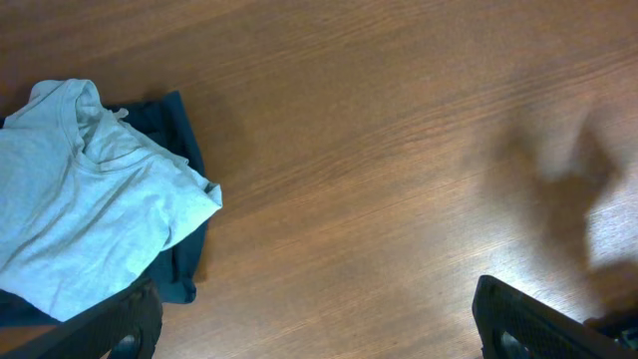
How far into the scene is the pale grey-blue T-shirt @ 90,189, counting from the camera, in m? 0.337 metres
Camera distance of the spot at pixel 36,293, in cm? 32.7 centimetres
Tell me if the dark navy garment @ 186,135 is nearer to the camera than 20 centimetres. no
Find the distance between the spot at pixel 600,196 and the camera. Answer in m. 0.447 metres
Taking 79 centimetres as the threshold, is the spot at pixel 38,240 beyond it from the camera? no
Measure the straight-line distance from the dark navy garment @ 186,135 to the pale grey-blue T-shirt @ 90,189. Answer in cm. 12.2 centimetres
